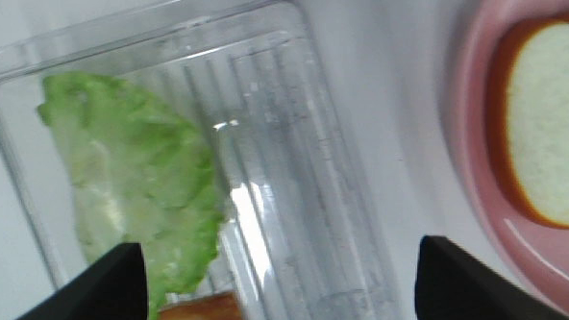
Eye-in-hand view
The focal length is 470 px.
Prompt: The gripper needs to line up with the bread slice @ (536, 78); what side-to-side move does that take? No need to be exact.
Response: Right: 113 millimetres

Prompt: How much more forward travel do the fingers need to be level with the bread slice @ (536, 78)? No need to be exact.
Response: 100 millimetres

